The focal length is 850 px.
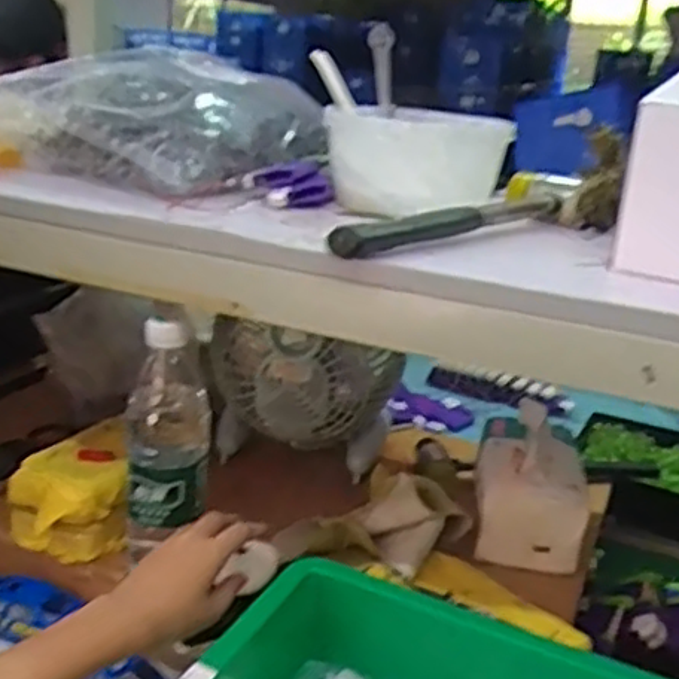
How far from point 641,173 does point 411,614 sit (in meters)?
0.331

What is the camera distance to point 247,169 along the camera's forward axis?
0.763m

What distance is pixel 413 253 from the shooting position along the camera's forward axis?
576 mm

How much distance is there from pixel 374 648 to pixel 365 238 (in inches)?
11.46

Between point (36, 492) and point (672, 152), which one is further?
point (36, 492)

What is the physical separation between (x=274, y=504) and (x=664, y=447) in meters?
0.559

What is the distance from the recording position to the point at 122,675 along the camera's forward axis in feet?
2.136

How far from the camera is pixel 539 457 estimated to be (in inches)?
29.76

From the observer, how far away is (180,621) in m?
0.564

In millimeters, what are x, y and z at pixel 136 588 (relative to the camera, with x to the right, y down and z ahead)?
(-137, 168, 563)

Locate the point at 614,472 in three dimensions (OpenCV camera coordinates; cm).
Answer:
(30.6, 14.9, 95.5)

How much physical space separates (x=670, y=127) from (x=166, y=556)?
44.0 centimetres

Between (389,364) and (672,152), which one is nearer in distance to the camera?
(672,152)

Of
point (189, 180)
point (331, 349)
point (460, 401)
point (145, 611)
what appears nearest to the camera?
point (145, 611)

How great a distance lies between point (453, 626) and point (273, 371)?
366 mm

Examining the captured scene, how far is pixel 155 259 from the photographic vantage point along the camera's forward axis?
0.642 metres

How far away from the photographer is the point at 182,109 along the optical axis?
76.2cm

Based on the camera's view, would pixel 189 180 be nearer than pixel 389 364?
Yes

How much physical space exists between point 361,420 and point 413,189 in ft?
0.977

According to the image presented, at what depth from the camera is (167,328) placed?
25.67 inches

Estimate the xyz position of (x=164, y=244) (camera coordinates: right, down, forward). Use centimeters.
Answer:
(-13.1, -7.1, 63.5)

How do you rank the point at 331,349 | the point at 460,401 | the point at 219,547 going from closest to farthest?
1. the point at 219,547
2. the point at 331,349
3. the point at 460,401

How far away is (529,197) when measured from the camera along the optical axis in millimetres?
736
